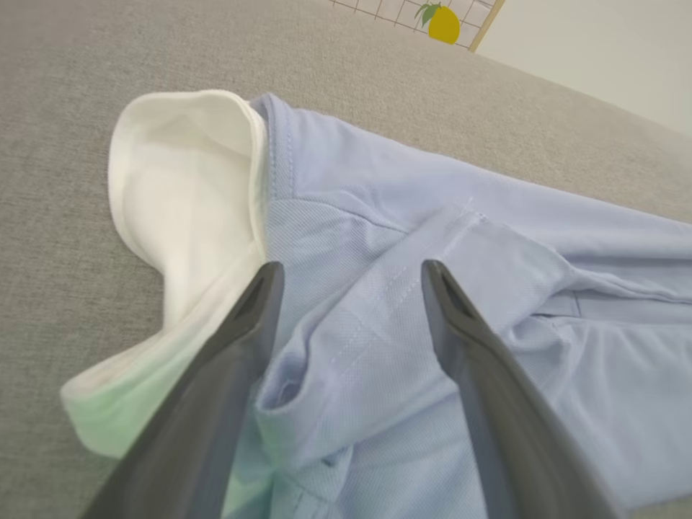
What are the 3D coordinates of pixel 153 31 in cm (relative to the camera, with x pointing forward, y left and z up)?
(21.3, 12.4, 14.7)

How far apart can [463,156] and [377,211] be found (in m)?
0.11

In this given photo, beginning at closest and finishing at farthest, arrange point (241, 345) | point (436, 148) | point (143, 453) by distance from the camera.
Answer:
point (143, 453), point (241, 345), point (436, 148)

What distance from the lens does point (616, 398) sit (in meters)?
0.17

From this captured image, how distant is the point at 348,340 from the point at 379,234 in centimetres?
5.4

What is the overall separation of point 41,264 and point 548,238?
9.74 inches

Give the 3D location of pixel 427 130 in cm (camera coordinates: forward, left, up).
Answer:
(24.0, -5.7, 9.0)

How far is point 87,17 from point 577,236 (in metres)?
0.33

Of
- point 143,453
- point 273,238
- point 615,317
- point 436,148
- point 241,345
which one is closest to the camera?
point 143,453

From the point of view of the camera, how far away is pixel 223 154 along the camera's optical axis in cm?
16.3

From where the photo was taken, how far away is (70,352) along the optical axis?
12.0 centimetres

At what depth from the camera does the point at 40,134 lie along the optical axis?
6.05 inches

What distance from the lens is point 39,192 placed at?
14.1 cm

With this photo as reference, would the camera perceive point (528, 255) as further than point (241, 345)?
Yes

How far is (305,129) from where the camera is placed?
0.522 ft

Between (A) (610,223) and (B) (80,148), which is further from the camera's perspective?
(A) (610,223)

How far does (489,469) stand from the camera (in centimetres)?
6.4

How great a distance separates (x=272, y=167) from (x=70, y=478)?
128 millimetres

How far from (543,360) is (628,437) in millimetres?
59

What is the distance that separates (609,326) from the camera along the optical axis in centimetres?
18.6

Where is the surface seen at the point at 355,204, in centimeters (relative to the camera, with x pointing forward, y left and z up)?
(15.8, -0.4, 2.5)

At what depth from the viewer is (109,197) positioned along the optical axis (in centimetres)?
14.3

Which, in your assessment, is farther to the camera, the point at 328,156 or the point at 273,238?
the point at 328,156
